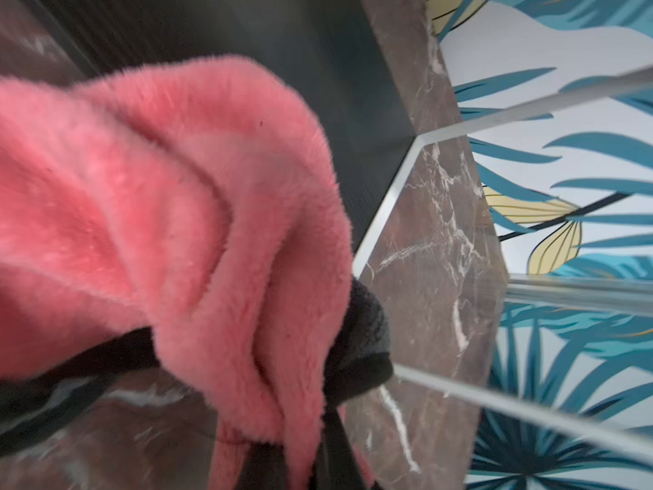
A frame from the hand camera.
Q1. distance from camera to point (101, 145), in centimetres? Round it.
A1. Point (101, 145) sits about 8 cm away.

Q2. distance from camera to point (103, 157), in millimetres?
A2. It's 81 mm away.

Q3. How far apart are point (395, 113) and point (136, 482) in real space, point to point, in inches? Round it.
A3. My estimate is 12 in.

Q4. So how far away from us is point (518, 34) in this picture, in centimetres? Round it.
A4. It's roughly 35 cm from the lens.

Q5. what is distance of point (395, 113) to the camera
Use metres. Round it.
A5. Somewhere near 0.30 m.

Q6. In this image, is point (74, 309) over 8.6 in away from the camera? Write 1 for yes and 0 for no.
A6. 0

